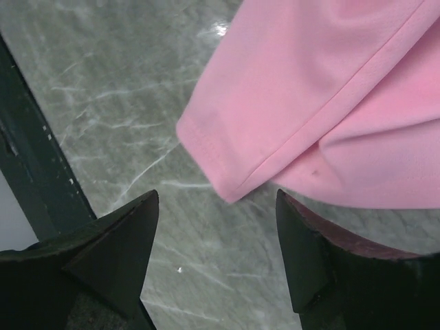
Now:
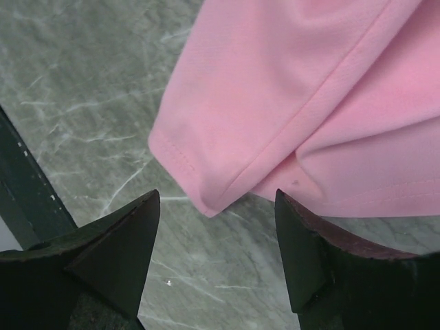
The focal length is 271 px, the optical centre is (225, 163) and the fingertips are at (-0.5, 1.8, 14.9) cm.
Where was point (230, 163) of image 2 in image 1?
[254, 151]
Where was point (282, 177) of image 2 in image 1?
[303, 166]
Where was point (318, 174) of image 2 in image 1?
[338, 165]
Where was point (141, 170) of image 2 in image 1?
[164, 157]
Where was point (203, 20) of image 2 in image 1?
[240, 19]
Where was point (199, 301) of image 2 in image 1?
[208, 289]
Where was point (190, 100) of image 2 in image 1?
[222, 90]
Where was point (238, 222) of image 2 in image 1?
[255, 210]
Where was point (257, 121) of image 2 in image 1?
[285, 111]
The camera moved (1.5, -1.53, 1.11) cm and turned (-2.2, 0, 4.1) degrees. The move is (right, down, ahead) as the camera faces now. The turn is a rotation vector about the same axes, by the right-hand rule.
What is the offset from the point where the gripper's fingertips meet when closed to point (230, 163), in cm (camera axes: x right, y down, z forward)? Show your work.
Match in image 1: (254, 151)
Lens distortion: small
Corrected for the turn = (254, 151) rotated by (2.2, 0, -4.1) degrees = (253, 139)
Parallax in y = 139 - 163 = -24 px
Pixels from centre = 139 - 163 = -24 px
Depth = (focal length · move down - pixels from centre · move ahead) / parallax = (271 · (-1.53) - (-24) · 1.11) / (-24) = (-414.63 - (-26.64)) / (-24) = -387.99 / (-24) = 16.2 cm
Right of the camera = (x - centre x) · depth / focal length = (230 - 225) · 16.2 / 271 = 0.3 cm
Down from the camera = (y - centre y) · depth / focal length = (163 - 163) · 16.2 / 271 = 0.0 cm
Offset = (right, down, depth) - fingertips = (0.3, 0.0, 16.2) - (-0.5, 1.8, 14.9) = (0.8, -1.8, 1.3) cm
If I closed now, would that point be between the fingertips? no
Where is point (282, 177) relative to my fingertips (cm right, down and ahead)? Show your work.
Match in image 1: (303, 166)
Lens distortion: small
Corrected for the turn = (303, 166) rotated by (2.2, 0, -4.1) degrees = (303, 150)
Parallax in y = 150 - 177 = -27 px
Pixels from centre = 150 - 163 = -13 px
Depth = (focal length · move down - pixels from centre · move ahead) / parallax = (271 · (-1.53) - (-13) · 1.11) / (-27) = (-414.63 - (-14.43)) / (-27) = -400.2 / (-27) = 14.8 cm
Right of the camera = (x - centre x) · depth / focal length = (282 - 225) · 14.8 / 271 = 3.1 cm
Down from the camera = (y - centre y) · depth / focal length = (177 - 163) · 14.8 / 271 = 0.8 cm
Offset = (right, down, depth) - fingertips = (3.1, 0.8, 14.8) - (-0.5, 1.8, 14.9) = (3.6, -1.0, -0.1) cm
If I closed now, would that point be between the fingertips? maybe
